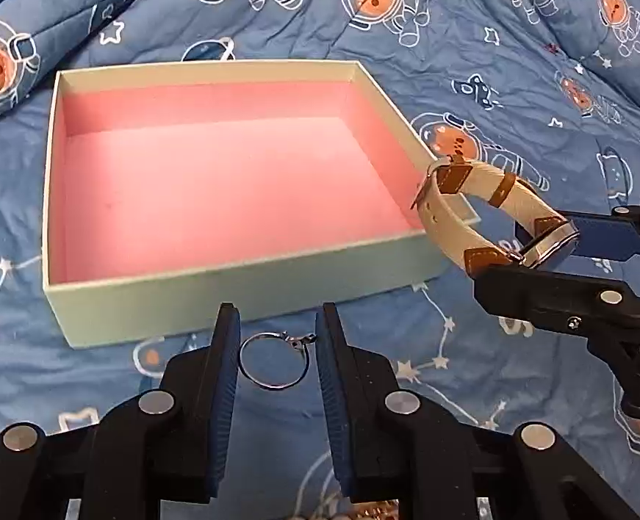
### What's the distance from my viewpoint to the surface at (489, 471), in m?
It's roughly 0.072 m from the lens.

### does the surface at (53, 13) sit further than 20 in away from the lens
No.

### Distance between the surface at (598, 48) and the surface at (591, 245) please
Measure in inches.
About 18.2 in apart.

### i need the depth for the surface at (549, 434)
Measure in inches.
Its depth is about 2.9 in.

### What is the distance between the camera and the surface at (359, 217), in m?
Approximately 0.268 m.

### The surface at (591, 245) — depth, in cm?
Looks like 16.6 cm.

